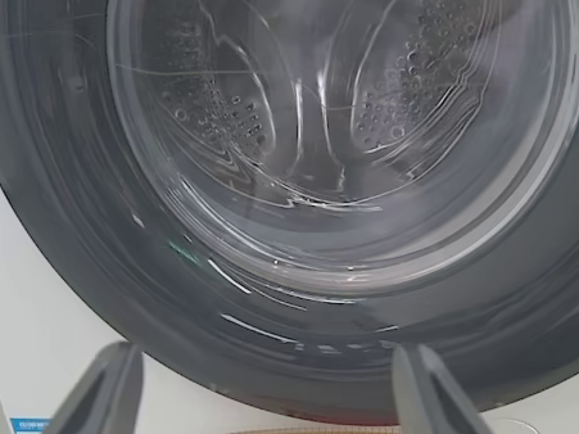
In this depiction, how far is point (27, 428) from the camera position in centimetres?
56.7

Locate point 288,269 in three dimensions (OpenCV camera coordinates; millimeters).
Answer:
(-1, 42, 489)

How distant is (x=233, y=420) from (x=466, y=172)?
0.987 feet

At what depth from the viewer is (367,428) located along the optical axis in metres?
0.554

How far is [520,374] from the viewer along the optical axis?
431 mm

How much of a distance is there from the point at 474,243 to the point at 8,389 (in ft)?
1.385

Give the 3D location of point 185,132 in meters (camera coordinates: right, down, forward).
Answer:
(-0.078, -0.061, 0.483)

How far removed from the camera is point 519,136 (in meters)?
0.453

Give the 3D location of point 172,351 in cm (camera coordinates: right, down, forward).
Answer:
(-8.9, 10.3, 46.8)

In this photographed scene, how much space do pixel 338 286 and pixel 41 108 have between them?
24.3 centimetres

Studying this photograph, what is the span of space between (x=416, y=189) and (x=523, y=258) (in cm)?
9.7

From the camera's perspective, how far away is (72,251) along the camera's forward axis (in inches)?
17.80

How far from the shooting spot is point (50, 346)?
1.747 feet

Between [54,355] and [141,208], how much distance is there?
17.8cm

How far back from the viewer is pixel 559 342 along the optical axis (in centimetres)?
42.4

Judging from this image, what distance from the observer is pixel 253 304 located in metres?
0.469

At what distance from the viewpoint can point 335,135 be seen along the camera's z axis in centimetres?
49.3

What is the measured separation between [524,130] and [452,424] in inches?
15.84
